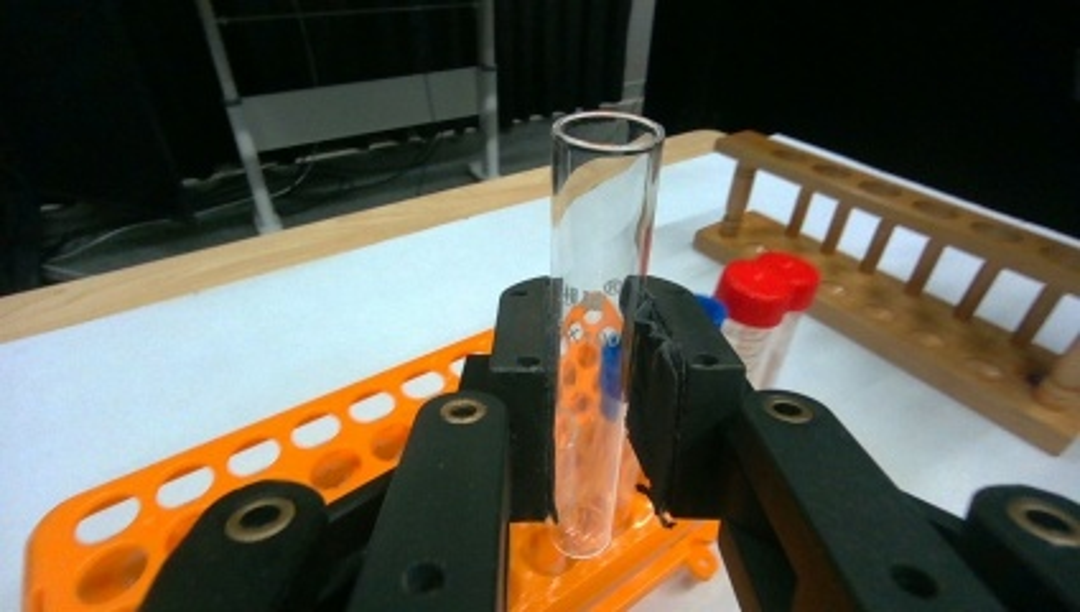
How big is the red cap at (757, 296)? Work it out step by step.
Actual span ~ 2.0 cm
Edges: (722, 279), (786, 311)
Span in pixels = sqrt((786 - 722)**2 + (311 - 279)**2) = 72 px
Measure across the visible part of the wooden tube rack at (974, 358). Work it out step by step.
Actual span ~ 8.8 cm
Edges: (866, 345), (945, 202)
Span in pixels = sqrt((945 - 866)**2 + (345 - 202)**2) = 163 px
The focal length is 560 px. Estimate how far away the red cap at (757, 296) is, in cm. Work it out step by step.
Depth = focal length * actual span / span in pixels = 560 * 2.0 / 72 = 15.6 cm
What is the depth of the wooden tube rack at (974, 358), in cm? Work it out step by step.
Depth = focal length * actual span / span in pixels = 560 * 8.8 / 163 = 30.2 cm
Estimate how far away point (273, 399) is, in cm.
28.7
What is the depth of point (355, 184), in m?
1.945
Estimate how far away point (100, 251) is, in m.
1.562
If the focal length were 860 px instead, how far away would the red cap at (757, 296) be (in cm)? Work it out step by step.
Depth = focal length * actual span / span in pixels = 860 * 2.0 / 72 = 23.9 cm
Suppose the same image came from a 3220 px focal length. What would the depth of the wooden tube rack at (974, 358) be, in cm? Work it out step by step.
Depth = focal length * actual span / span in pixels = 3220 * 8.8 / 163 = 173.8 cm
